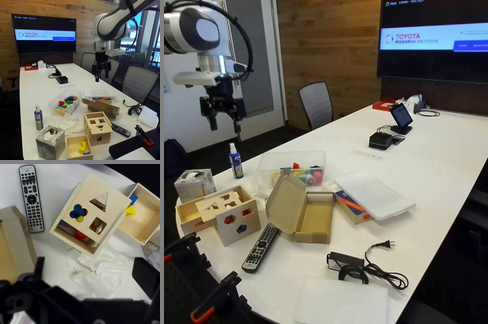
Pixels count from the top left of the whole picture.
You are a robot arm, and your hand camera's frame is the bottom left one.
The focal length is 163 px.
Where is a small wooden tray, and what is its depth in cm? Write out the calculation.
Pixel: (145, 213)
Endpoints: (125, 232), (153, 194)
Apparent span = √((153 − 125)² + (232 − 194)²) = 47 px
True span ≈ 14.1 cm
Distance from the camera = focal length × true span ÷ apparent span = 163 × 14.1 ÷ 47 = 48.9 cm
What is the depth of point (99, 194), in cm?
40.0
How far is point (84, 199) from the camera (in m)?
0.40
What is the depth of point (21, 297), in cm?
9.8
